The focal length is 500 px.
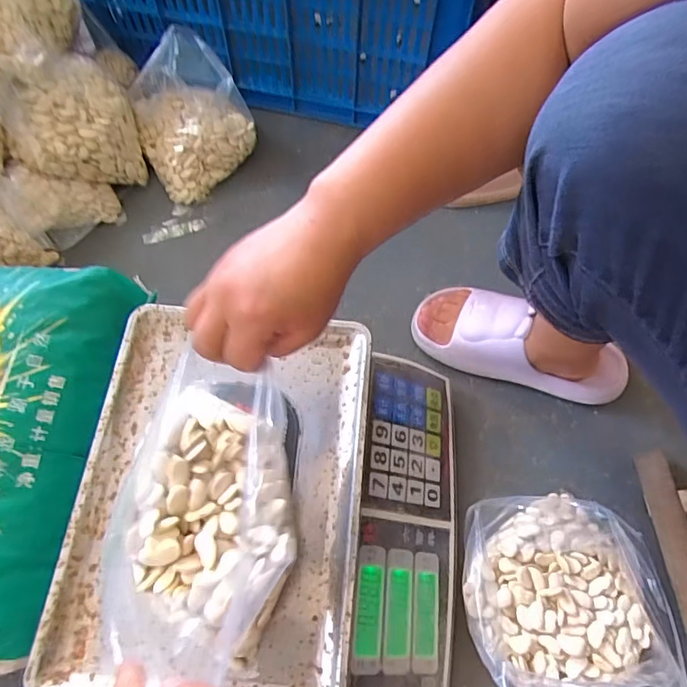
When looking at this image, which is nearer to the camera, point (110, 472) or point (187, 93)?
point (110, 472)

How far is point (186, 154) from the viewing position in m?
0.693

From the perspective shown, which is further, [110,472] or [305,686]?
[110,472]

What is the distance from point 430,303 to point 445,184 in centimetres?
30.1

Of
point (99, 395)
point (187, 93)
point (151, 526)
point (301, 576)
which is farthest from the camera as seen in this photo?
point (187, 93)

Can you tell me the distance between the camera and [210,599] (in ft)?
1.160

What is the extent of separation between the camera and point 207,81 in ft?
2.413

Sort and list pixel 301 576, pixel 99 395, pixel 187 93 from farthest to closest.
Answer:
pixel 187 93 > pixel 99 395 > pixel 301 576

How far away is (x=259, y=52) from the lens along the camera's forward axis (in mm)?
718

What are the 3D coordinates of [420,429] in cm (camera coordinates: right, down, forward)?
(8.2, 9.1, 53.1)

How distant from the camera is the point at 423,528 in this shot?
19.62 inches

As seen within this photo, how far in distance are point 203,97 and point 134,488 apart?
0.530 meters

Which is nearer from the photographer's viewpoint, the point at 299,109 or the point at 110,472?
the point at 110,472

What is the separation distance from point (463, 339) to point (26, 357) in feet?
1.478

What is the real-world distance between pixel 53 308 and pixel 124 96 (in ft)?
1.157

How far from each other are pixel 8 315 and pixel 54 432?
123 millimetres

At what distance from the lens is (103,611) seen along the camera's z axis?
0.407m

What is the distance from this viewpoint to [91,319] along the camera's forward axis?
51.2 centimetres

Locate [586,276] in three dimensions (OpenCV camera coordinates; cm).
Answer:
(13.0, -3.6, 26.9)

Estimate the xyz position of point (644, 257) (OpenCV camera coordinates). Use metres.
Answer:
(0.143, -0.041, 0.238)

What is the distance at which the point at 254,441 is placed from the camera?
40.2 cm

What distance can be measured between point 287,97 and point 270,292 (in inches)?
23.42

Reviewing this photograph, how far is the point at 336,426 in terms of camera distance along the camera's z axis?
1.538 feet
